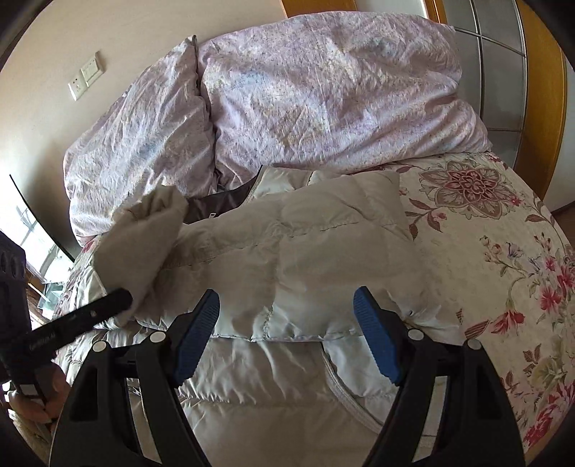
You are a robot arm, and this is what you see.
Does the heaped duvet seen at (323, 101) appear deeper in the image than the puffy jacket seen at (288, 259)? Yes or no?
yes
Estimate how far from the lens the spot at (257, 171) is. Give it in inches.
About 15.6 in from the camera.
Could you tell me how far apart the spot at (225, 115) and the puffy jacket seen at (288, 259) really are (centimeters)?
They're about 32.8 cm apart.
